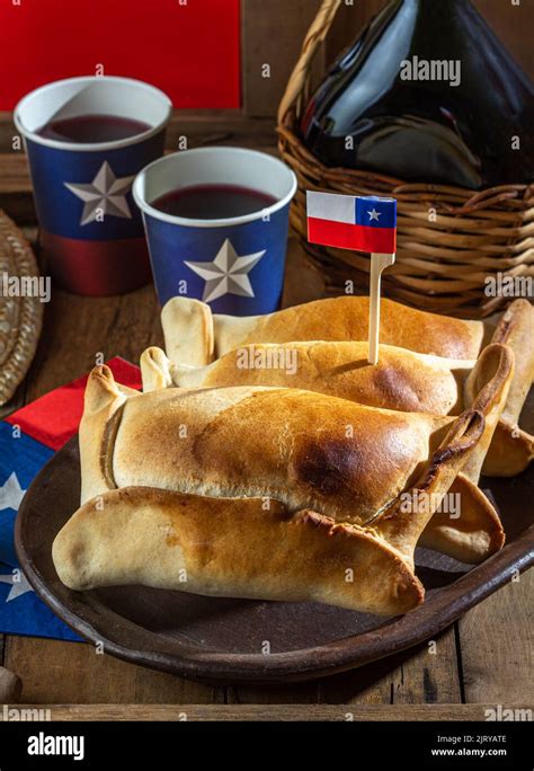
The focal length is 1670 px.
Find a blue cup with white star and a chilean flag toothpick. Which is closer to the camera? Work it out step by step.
Blue cup with white star: at (91, 177), depth ≈ 82.8 cm
Chilean flag toothpick: at (356, 236), depth ≈ 65.6 cm
Depths: 65.6 < 82.8
Answer: chilean flag toothpick
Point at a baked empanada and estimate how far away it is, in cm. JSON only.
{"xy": [266, 492], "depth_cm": 61.2}
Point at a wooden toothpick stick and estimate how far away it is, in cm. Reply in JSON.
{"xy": [375, 301], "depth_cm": 66.7}
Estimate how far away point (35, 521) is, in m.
0.666
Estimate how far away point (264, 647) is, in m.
0.614
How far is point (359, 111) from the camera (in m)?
0.792
